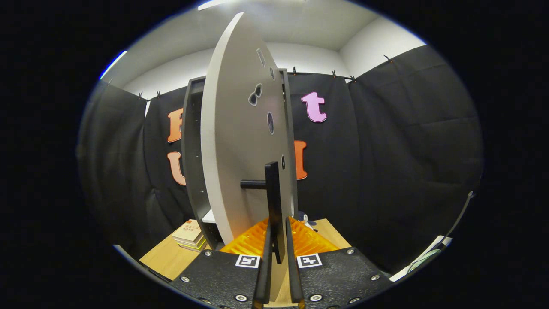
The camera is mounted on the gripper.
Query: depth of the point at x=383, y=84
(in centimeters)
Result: 62.2 centimeters.
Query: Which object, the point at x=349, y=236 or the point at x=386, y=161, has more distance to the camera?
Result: The point at x=349, y=236.
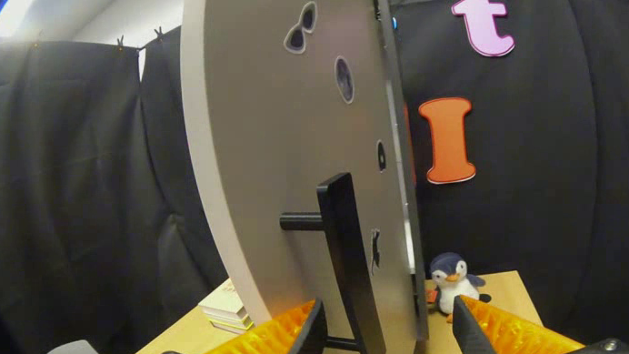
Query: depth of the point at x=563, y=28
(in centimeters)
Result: 54.5 centimeters.
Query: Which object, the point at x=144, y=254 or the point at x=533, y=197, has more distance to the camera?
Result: The point at x=144, y=254.
